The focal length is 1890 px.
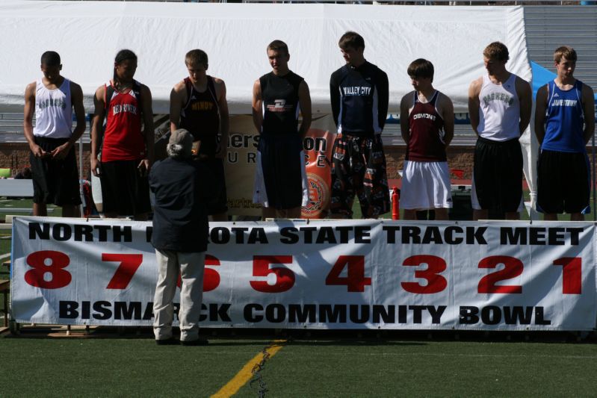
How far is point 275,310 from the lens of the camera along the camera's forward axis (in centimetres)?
1507

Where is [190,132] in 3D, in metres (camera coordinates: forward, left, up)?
(16.70, 0.95, 0.59)

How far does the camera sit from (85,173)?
51.0 m

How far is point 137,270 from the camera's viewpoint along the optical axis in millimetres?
15250

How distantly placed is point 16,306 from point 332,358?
120 inches

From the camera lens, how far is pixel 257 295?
15141 millimetres

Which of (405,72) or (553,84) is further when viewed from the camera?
(405,72)

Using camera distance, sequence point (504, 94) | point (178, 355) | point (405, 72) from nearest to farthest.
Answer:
1. point (178, 355)
2. point (504, 94)
3. point (405, 72)

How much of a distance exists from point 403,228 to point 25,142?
46.6 meters

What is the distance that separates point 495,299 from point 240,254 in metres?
2.07

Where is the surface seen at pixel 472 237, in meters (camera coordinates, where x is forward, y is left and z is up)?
(15.04, -1.38, -0.30)

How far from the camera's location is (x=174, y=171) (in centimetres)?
1425

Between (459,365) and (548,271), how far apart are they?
7.52 feet

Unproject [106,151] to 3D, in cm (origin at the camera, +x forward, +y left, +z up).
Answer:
(1652, 168, 41)

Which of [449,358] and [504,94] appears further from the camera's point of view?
[504,94]

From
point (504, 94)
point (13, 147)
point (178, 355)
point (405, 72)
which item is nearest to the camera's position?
point (178, 355)

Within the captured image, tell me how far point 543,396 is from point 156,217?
13.9ft

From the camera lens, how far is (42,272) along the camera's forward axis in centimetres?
1527

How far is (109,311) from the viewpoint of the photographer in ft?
49.9

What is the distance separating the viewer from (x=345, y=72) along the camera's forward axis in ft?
55.2

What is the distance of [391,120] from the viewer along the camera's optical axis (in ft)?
107

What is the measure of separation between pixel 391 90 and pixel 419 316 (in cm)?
464

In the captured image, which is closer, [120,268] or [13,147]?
[120,268]
